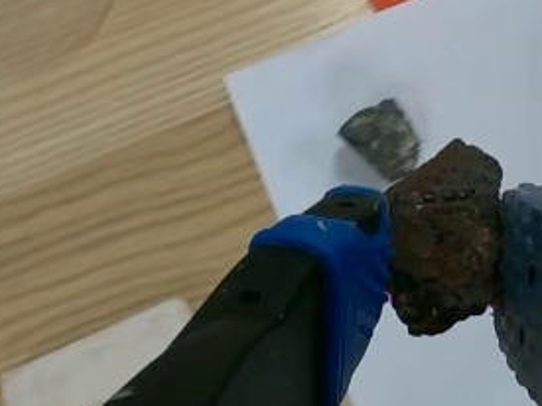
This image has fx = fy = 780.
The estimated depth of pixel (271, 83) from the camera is 263 mm.
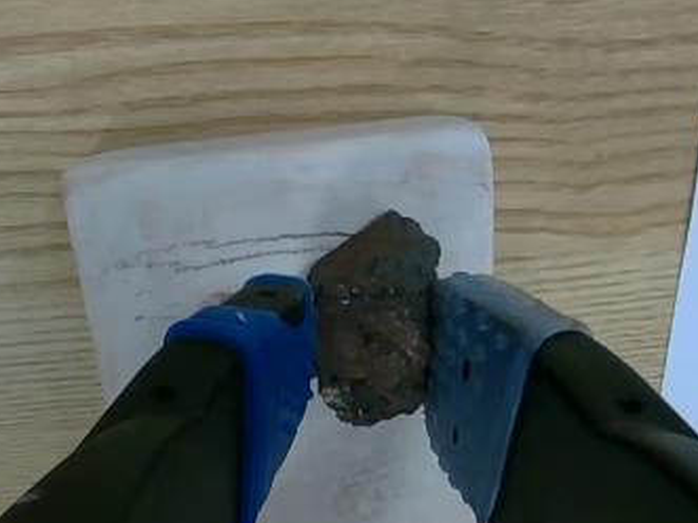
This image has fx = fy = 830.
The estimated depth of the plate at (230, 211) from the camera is 121 mm.
